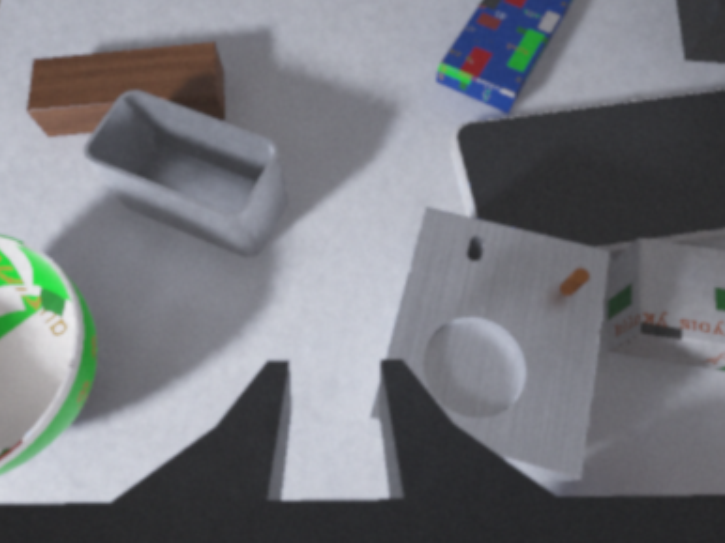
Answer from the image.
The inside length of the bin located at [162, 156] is 65 millimeters.
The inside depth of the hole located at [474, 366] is 5 millimeters.
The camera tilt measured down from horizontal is 67°.
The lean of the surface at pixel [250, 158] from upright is 0°.
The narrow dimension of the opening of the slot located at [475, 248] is 5 millimeters.
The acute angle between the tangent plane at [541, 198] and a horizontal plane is 0°.
